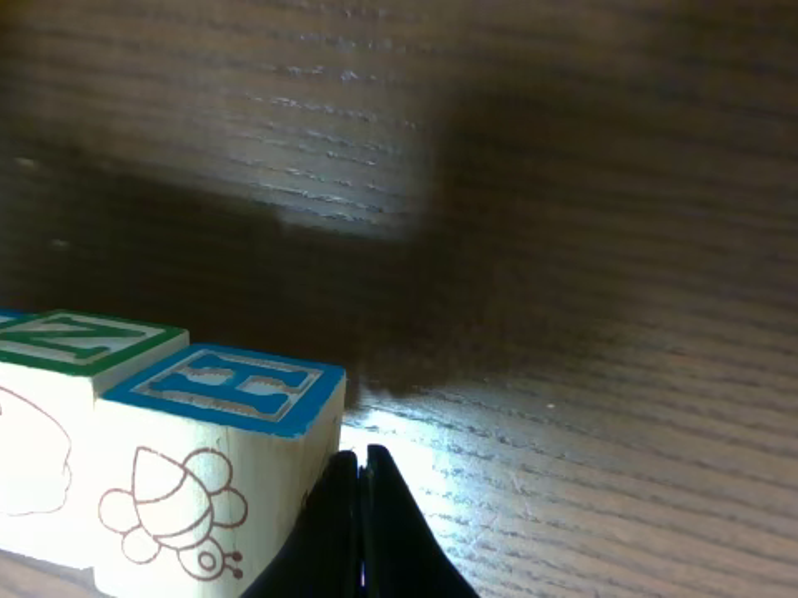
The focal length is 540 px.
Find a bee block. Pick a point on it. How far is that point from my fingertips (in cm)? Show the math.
Where the fingertips would meet: at (346, 494), depth ≈ 9.5 cm
Bee block: at (216, 426), depth ≈ 7.6 cm
Ahead = object depth − fingertip depth = 7.6 − 9.5 = -1.9 cm
Right of the fingertips ≈ -1.8 cm
Down from the fingertips ≈ -1.7 cm
Distance = √(ahead² + right² + down²) = √((-1.9)² + (-1.8)² + (-1.7)²) = 3.1 cm
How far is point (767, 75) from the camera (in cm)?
8.3
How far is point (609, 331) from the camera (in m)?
0.097
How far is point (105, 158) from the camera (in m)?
0.107
